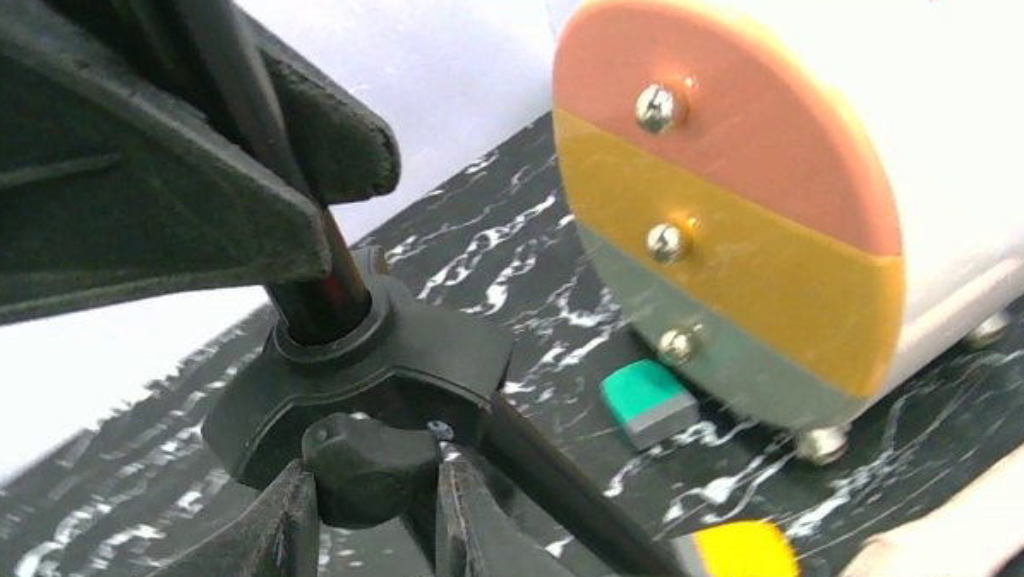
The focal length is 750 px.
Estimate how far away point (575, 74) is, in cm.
38.6
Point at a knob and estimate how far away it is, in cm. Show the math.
Location: (367, 459)
Edges: (371, 419), (371, 526)
Apparent size = 526 - 419 = 107 px
Real size ~ 2.1 cm
Distance from the camera = focal length * real size / apparent size = 750 * 2.1 / 107 = 14.7 cm
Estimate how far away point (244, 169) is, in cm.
11.4
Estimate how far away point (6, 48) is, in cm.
10.5
